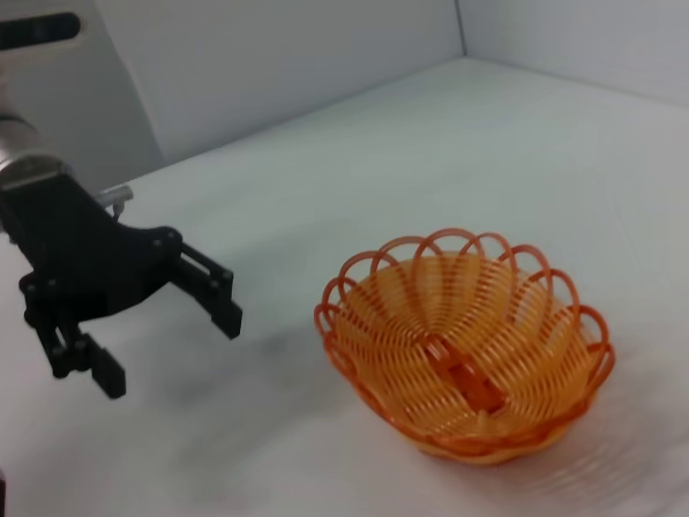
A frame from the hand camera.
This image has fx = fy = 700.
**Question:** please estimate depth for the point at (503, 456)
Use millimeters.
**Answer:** 275 millimeters

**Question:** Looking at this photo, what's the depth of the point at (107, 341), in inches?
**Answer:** 19.4 inches

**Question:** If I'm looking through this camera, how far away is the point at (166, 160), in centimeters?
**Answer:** 84.2 centimeters

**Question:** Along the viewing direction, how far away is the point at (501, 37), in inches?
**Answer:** 31.5 inches

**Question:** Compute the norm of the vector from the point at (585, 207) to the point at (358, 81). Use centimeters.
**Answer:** 45.3 centimeters

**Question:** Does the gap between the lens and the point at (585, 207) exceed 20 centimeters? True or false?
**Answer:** True

